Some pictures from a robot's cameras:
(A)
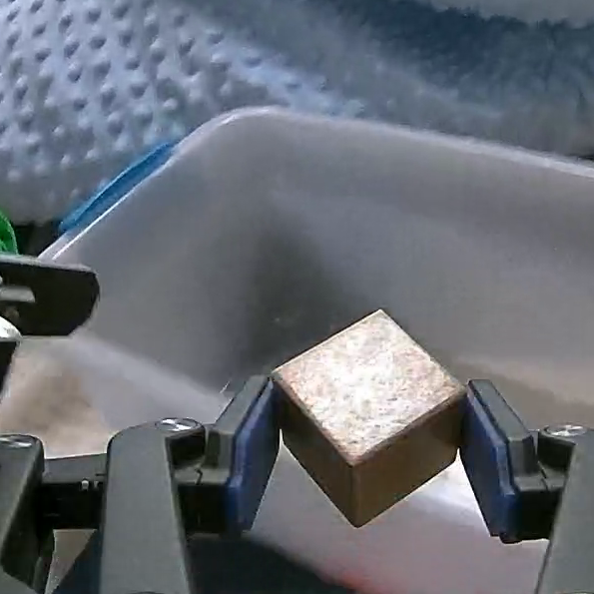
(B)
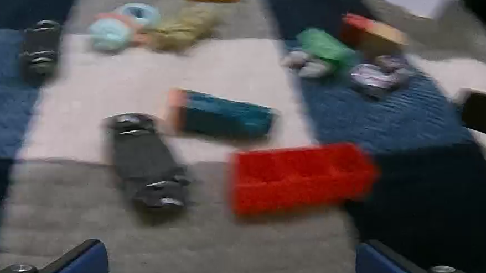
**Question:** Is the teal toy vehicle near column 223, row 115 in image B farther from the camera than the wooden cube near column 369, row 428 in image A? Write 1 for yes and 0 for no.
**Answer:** 1

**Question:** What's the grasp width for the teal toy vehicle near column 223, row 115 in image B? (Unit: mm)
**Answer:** 22 mm

